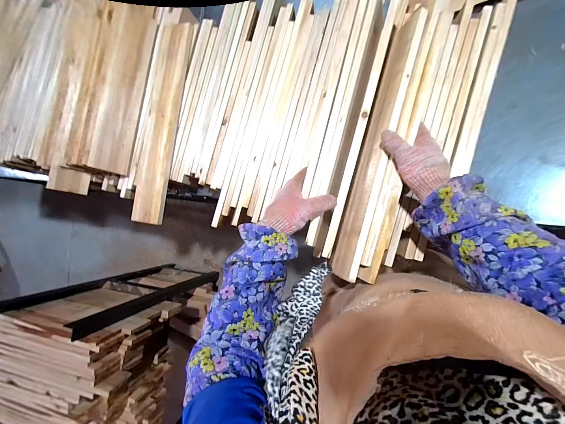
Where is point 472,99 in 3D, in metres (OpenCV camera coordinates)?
(0.365, -0.216, 0.460)

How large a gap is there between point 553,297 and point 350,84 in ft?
1.325

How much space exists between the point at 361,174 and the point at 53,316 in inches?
35.05

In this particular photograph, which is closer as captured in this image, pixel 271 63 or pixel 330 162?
pixel 330 162

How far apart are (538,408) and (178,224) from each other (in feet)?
4.703

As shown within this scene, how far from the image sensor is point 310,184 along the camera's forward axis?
1.436 ft

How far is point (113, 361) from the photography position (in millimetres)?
683

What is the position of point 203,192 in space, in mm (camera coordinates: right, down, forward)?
(-213, -52, 642)

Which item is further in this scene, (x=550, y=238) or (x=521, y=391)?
(x=550, y=238)

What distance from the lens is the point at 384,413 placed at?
0.162 meters

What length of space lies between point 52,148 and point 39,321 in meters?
0.475

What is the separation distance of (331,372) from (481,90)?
1.838 feet

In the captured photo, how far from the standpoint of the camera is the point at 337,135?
0.434m

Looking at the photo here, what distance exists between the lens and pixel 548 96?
19.80 inches

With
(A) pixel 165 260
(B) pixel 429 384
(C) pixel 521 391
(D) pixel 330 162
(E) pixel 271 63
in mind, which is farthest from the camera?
(A) pixel 165 260

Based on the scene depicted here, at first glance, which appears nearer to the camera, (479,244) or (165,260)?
(479,244)

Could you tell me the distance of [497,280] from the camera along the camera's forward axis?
30.4 centimetres

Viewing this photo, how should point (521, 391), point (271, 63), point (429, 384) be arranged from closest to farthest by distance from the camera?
point (521, 391) < point (429, 384) < point (271, 63)

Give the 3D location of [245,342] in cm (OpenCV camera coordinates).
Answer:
(-4.8, 17.1, 31.3)

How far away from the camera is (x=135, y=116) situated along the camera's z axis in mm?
584

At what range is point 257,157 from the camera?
0.539 metres

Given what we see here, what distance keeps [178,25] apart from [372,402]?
78.9 centimetres

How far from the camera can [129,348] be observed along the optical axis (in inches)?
27.85
